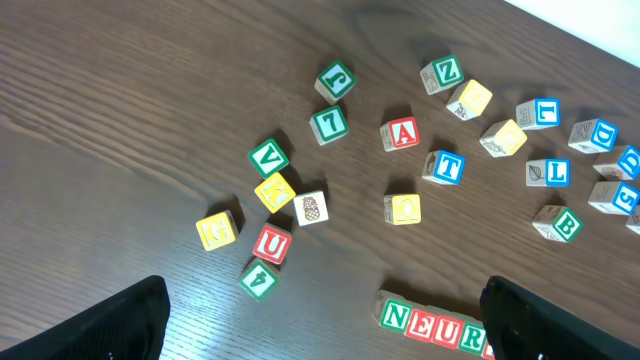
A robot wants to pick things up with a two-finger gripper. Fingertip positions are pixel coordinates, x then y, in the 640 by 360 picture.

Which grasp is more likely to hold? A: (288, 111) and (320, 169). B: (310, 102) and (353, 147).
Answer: B

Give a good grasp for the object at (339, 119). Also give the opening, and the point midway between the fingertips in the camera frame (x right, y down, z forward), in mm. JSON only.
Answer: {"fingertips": [[305, 137], [348, 119]], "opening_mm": 52, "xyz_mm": [5, -57, 352]}

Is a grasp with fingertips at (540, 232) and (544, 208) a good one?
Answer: No

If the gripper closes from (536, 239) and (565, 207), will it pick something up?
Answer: Yes

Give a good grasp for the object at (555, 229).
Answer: [[532, 248], [569, 198]]

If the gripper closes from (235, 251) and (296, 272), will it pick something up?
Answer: Yes

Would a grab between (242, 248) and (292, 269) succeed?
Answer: Yes

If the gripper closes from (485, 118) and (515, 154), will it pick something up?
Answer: Yes

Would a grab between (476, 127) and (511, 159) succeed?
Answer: Yes

